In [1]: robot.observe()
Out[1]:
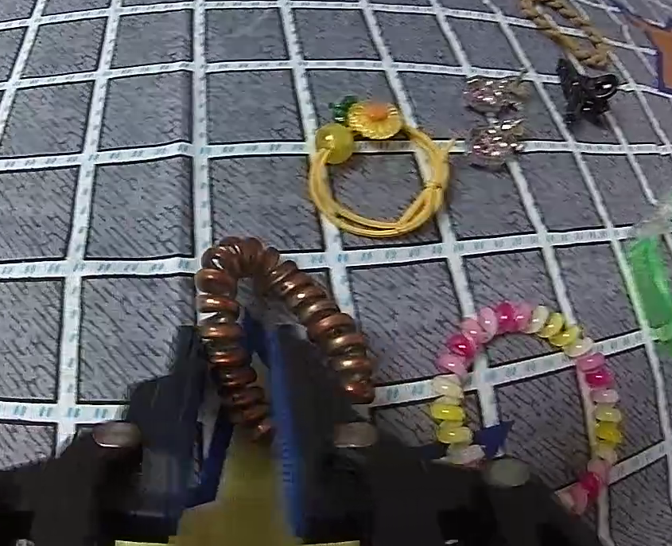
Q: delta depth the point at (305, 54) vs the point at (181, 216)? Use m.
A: 0.042
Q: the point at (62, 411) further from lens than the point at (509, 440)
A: Nope
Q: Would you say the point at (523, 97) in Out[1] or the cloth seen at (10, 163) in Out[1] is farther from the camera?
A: point at (523, 97) in Out[1]
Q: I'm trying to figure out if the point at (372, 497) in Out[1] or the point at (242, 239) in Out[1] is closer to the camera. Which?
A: point at (372, 497) in Out[1]
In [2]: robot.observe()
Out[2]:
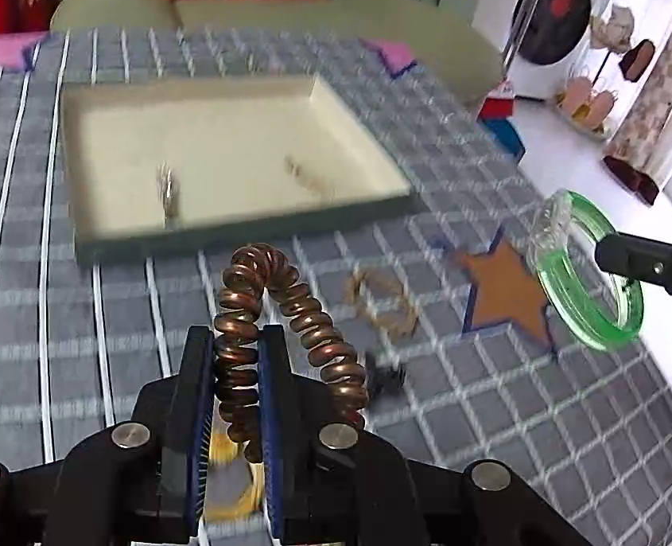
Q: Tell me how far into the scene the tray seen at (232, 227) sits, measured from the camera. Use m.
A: 0.339
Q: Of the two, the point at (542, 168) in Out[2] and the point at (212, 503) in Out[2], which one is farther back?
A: point at (542, 168) in Out[2]
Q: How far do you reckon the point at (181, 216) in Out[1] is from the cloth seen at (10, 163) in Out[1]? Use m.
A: 0.065
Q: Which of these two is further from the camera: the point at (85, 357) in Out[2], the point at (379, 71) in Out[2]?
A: point at (379, 71) in Out[2]
